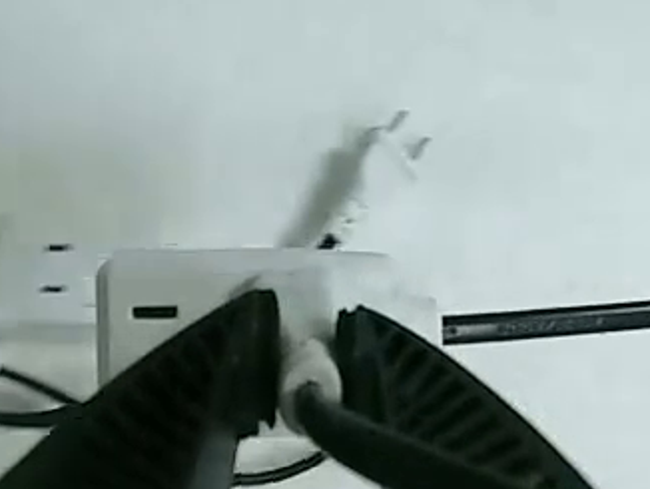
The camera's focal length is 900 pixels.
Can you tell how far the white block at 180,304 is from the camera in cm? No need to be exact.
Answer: 15
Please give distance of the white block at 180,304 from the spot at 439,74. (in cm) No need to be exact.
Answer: 19
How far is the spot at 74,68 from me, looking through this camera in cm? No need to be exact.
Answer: 29
